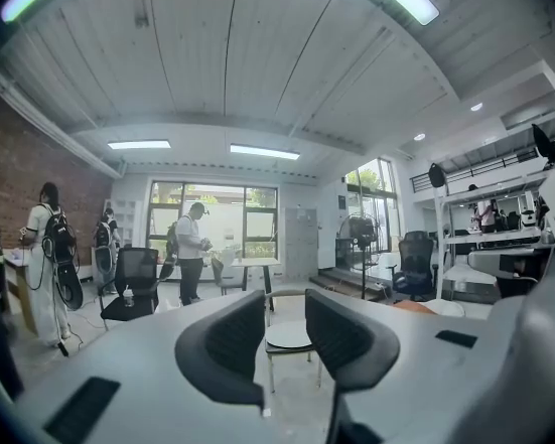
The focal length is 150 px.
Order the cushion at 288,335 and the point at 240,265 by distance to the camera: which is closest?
cushion at 288,335

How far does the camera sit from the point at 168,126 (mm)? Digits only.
2136

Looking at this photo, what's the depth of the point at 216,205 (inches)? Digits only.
190.2

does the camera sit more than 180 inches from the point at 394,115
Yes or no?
No.

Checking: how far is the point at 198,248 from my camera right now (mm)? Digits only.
2578

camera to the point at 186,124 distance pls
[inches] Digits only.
85.0

